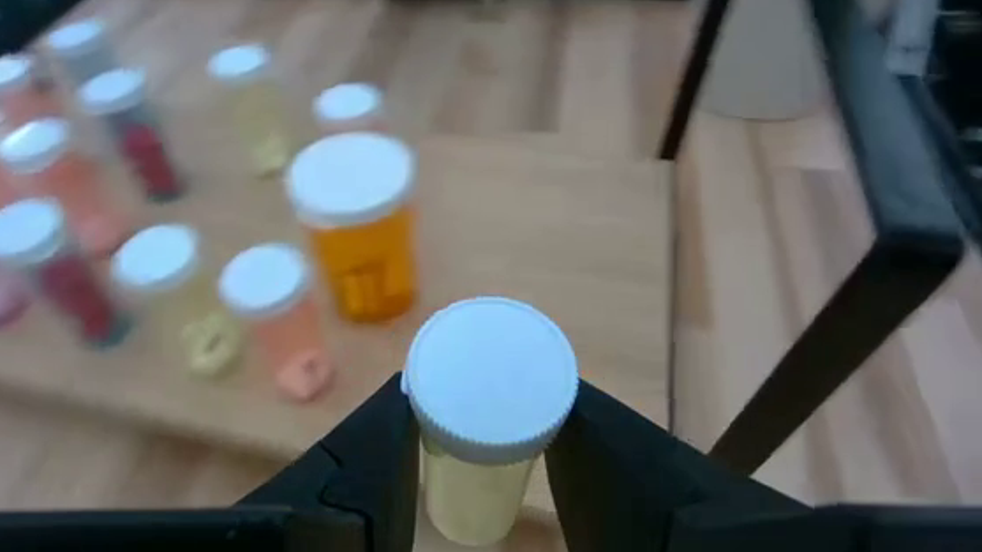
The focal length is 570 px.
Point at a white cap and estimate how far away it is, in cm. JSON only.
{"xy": [492, 378], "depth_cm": 8.2}
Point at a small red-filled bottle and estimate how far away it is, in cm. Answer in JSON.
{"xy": [22, 238], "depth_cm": 19.7}
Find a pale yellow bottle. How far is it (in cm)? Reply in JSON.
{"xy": [156, 267], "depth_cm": 18.4}
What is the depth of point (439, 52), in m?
0.47
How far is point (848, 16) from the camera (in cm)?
11.8
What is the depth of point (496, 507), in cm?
10.5
